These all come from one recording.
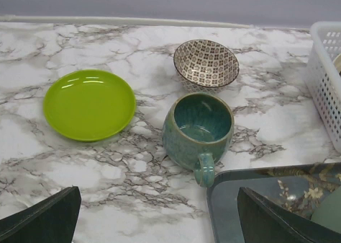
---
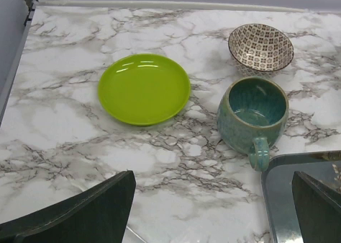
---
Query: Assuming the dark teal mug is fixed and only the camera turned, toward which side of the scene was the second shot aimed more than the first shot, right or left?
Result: left
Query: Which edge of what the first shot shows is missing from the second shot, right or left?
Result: right
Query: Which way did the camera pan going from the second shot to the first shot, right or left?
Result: right
